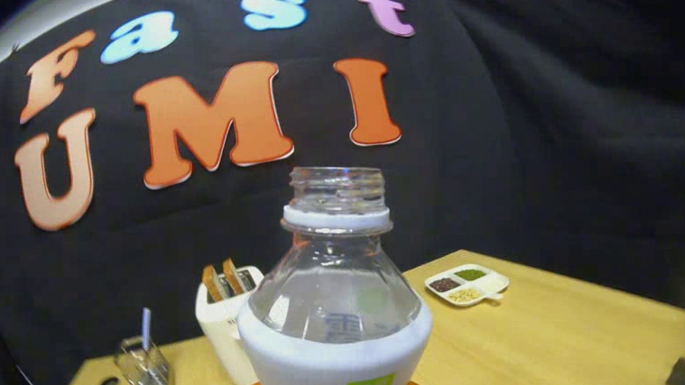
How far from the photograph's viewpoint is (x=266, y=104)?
2.210 ft

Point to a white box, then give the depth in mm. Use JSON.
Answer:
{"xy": [227, 324], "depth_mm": 330}

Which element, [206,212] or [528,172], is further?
[528,172]

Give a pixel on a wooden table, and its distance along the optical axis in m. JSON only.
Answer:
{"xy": [558, 368], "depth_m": 0.255}

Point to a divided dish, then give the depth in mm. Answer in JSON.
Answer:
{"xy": [467, 284], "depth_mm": 580}

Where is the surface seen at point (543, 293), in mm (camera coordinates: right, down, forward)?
(420, 209, 472)

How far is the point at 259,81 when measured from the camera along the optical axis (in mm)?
668

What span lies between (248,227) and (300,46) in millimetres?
577

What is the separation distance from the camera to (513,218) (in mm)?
982

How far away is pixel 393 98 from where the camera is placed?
32.62 inches

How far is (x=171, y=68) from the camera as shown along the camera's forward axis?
1.936ft

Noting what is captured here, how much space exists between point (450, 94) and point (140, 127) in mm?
907

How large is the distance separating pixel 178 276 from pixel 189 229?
127 mm

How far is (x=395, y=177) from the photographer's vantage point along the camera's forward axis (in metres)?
0.815

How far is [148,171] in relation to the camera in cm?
55.6

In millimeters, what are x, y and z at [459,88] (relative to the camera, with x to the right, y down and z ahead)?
(403, -438, 928)

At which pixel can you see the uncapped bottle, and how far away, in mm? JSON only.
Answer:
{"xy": [335, 340], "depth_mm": 67}

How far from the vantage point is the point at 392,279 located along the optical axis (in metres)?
0.086

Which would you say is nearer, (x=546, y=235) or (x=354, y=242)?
(x=354, y=242)

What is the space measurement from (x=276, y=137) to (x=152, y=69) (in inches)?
15.82

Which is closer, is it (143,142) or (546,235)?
(143,142)
